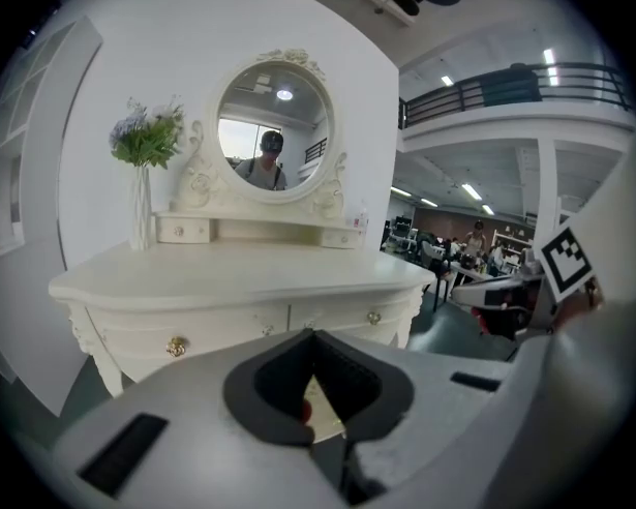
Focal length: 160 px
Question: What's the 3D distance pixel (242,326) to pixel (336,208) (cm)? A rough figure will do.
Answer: 58 cm

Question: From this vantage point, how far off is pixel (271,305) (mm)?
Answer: 258 mm

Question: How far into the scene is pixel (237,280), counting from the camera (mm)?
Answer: 249 mm

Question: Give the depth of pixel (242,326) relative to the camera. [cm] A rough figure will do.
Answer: 24 cm

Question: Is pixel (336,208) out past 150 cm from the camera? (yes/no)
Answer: no

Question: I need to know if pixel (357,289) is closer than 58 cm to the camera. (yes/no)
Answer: yes

